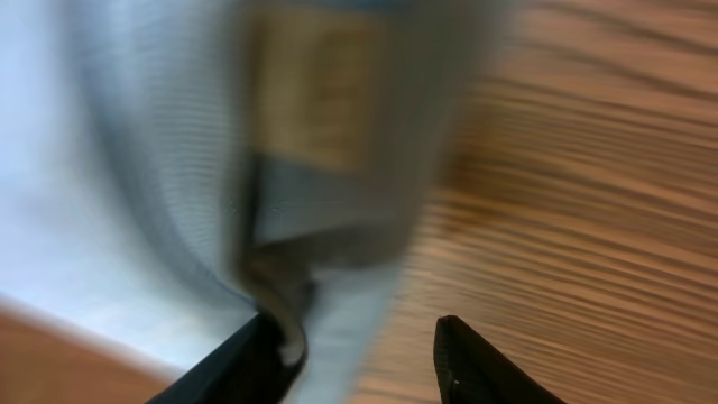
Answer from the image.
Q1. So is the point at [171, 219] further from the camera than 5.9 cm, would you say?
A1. yes

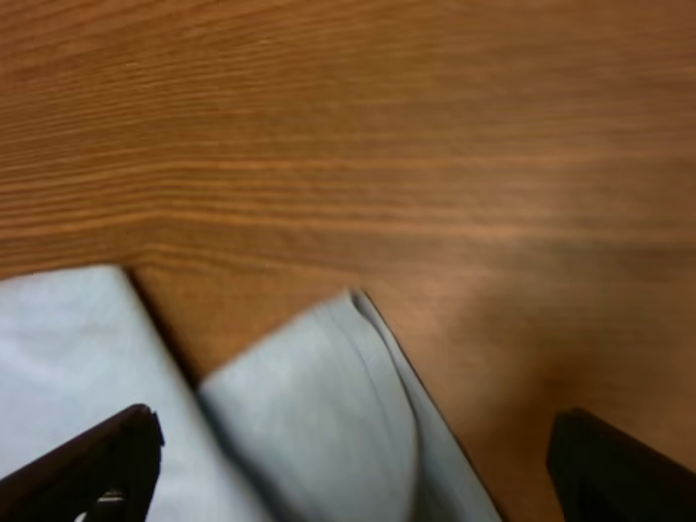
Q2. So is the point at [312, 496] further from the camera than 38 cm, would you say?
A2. no

